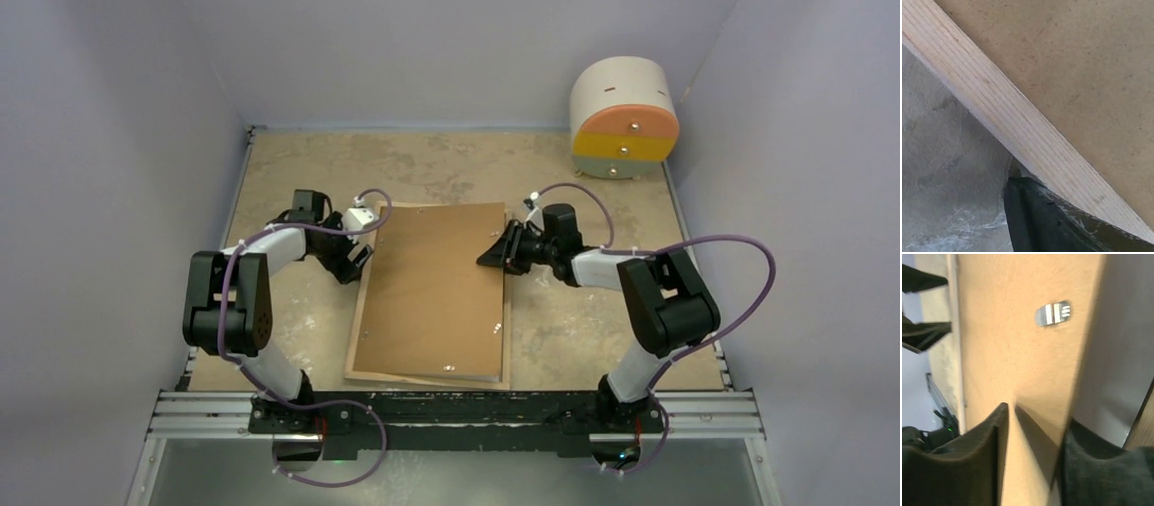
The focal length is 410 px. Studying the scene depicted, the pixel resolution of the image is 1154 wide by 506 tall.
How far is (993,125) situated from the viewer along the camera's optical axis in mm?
136

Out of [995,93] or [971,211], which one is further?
[971,211]

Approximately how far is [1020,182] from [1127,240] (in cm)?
5.4

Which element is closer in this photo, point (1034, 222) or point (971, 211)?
point (1034, 222)

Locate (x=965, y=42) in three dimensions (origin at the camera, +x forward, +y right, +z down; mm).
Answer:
(127, -20, -26)

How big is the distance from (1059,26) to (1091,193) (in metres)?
0.06

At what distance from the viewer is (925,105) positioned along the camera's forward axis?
5.42 inches

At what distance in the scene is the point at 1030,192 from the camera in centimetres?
13.5

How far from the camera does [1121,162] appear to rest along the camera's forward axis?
16.1 cm

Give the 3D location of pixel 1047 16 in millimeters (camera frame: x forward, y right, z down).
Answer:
(138, 6, -35)

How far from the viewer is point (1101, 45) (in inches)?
5.71

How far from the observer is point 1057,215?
113mm

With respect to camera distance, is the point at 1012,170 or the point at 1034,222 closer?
the point at 1034,222

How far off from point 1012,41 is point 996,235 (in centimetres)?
7.3

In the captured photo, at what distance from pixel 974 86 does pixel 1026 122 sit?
0.02 meters

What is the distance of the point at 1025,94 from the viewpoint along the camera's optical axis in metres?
0.14

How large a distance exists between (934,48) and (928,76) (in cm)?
1.5

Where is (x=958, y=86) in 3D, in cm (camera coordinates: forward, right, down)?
(12.9, -2.2, -1.3)

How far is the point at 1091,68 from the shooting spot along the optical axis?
14.7 centimetres

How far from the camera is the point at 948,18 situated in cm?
12.4

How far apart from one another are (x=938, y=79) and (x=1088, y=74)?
0.166 ft
